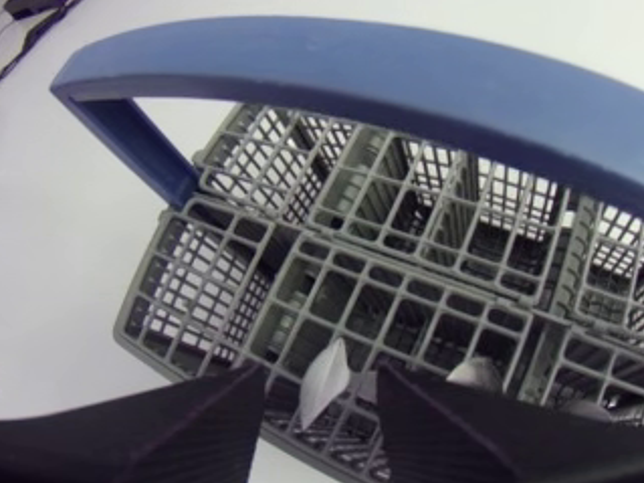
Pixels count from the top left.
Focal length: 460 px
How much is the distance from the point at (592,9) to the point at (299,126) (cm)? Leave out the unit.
31.5
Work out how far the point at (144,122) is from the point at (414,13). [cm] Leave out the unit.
31.0
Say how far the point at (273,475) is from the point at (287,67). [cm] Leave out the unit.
25.1
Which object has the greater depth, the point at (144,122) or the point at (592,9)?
point at (592,9)
